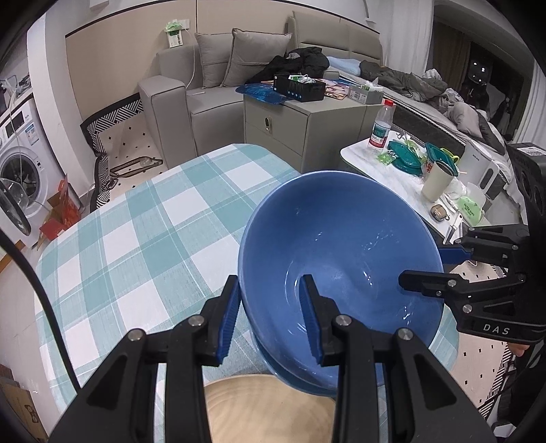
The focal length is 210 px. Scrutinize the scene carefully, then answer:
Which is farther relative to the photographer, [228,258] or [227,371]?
[228,258]

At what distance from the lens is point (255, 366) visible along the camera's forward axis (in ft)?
0.713

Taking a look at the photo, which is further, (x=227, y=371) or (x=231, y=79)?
(x=231, y=79)

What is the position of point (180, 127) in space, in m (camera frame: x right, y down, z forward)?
(-0.472, -0.513, 0.921)

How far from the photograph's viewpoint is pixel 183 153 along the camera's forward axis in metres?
1.043

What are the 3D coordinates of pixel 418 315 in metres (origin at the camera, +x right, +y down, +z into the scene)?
(0.124, 0.075, 0.133)

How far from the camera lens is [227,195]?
398mm

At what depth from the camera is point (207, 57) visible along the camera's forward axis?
103.4 centimetres

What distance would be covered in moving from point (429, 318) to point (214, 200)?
377 millimetres

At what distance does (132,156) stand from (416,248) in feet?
5.627

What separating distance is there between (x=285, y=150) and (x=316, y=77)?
0.872 meters

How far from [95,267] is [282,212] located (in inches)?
14.31

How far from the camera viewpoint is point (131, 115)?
1.204 m

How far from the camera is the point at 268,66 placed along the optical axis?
1.105 m

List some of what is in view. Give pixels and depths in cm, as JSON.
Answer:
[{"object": "blue bowl", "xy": [341, 258], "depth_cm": 19.2}]

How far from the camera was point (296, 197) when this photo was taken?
0.546ft

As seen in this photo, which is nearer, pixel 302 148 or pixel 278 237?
pixel 278 237

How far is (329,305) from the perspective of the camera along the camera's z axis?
9.0cm
